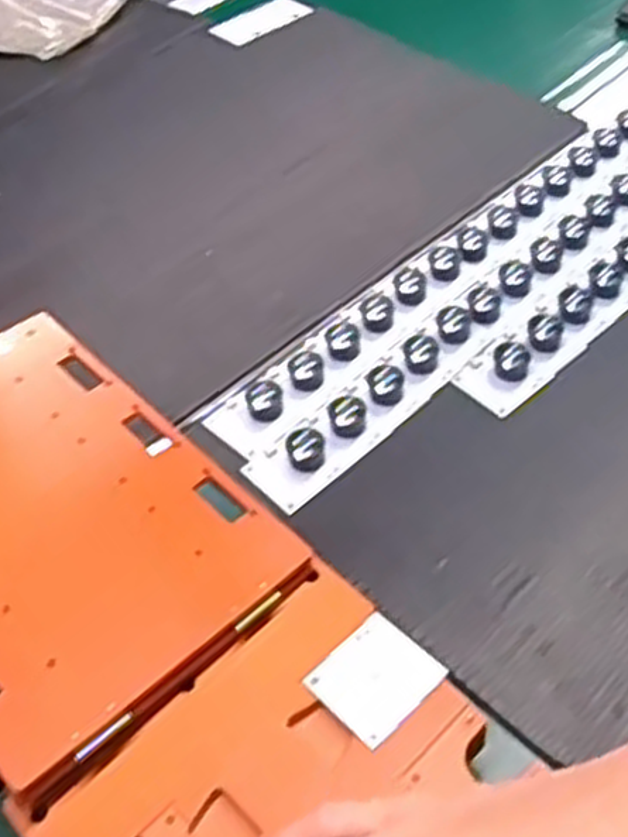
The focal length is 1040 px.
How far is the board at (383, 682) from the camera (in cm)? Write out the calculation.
Opposite edges: (412, 640), (336, 719)
Real size ≈ 4.8 cm
Size in the image = √((412 − 336)² + (719 − 640)²) = 110 px
Depth = focal length × real size ÷ size in the image = 1040 × 4.8 ÷ 110 = 45.4 cm
